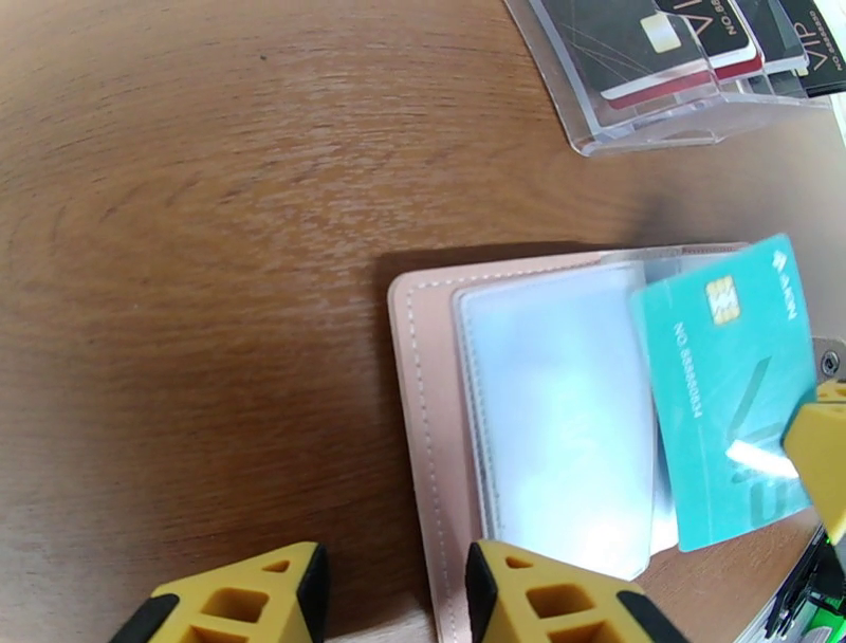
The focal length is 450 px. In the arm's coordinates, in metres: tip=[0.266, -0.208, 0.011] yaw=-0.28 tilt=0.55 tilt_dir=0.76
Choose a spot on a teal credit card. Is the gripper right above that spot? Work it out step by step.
Teal credit card: at (719, 391)
Spot straight below the gripper: (407, 541)
Offset right in the image: about 0.073 m
Offset up in the image: about 0.035 m
Image right, in the arm's axes = (cos(yaw), sin(yaw)) = (cos(-0.28), sin(-0.28)) = (0.961, -0.276)
Image up, in the arm's axes = (-sin(yaw), cos(yaw)) = (0.276, 0.961)
Move = offset right * image right + offset up * image up = 0.073 * (0.961, -0.276) + 0.035 * (0.276, 0.961) = (0.080, 0.013) m
Goal = tip + move = (0.266, -0.208) + (0.080, 0.013) = (0.346, -0.195) m
Distance to move = sqrt(0.080^2 + 0.013^2) = 0.081 m
Lined up (within 0.02 m)? 0.081 >= 0.02, so no
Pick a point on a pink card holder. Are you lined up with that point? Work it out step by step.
Pink card holder: at (417, 423)
Spot straight below the gripper: (407, 541)
Offset right in the image: about 0.001 m
Offset up in the image: about 0.029 m
Image right, in the arm's axes = (cos(yaw), sin(yaw)) = (cos(-0.28), sin(-0.28)) = (0.961, -0.276)
Image up, in the arm's axes = (-sin(yaw), cos(yaw)) = (0.276, 0.961)
Move = offset right * image right + offset up * image up = 0.001 * (0.961, -0.276) + 0.029 * (0.276, 0.961) = (0.009, 0.028) m
Goal = tip + move = (0.266, -0.208) + (0.009, 0.028) = (0.275, -0.180) m
Distance to move = sqrt(0.009^2 + 0.028^2) = 0.029 m
Lined up (within 0.02 m)? 0.029 >= 0.02, so no
